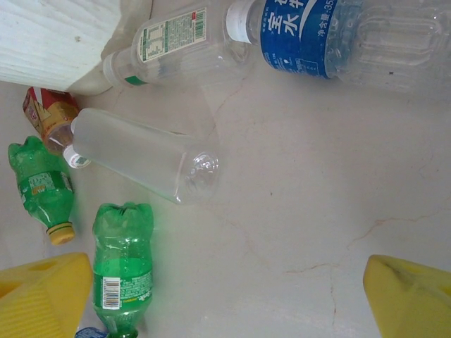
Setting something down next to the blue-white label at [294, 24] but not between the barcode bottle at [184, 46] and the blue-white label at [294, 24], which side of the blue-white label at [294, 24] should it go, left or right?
Right.
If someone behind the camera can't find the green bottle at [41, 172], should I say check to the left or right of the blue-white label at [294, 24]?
Left.
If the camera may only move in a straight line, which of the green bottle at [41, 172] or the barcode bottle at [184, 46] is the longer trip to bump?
The green bottle.
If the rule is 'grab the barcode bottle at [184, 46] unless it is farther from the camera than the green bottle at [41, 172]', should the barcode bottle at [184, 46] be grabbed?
Yes.
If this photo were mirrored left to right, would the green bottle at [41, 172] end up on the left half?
No.
